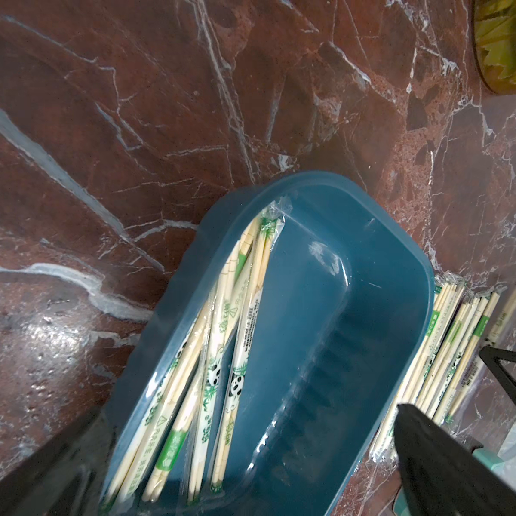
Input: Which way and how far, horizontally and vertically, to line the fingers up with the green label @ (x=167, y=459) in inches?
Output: Left: 2.1 inches; down: 4.2 inches.
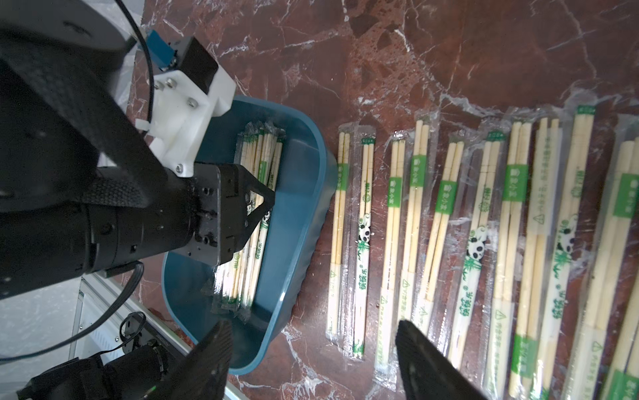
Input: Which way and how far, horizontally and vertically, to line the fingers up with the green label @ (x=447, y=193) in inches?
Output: Right: 4.5 inches; up: 0.3 inches.
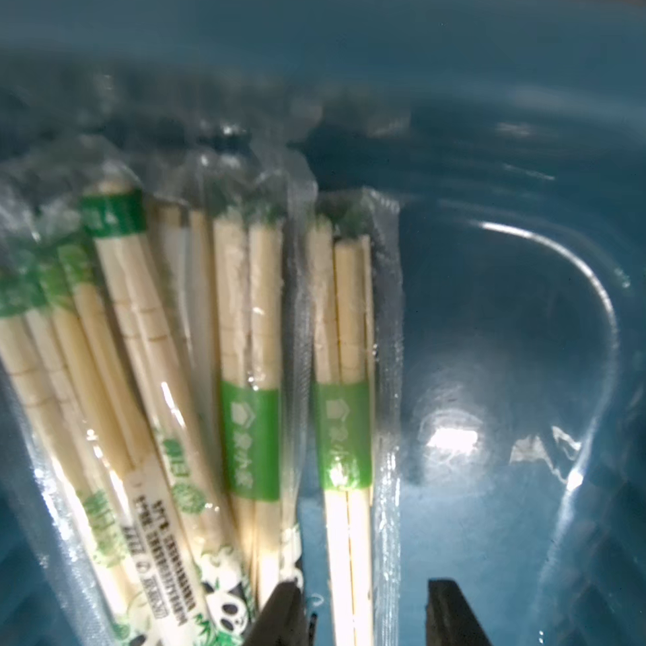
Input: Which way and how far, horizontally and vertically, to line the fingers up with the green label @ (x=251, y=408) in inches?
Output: Left: 0.9 inches; up: 1.5 inches.
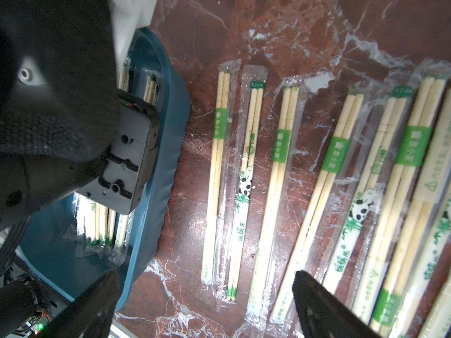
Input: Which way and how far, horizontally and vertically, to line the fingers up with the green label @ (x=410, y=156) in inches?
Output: Right: 5.9 inches; up: 1.3 inches.
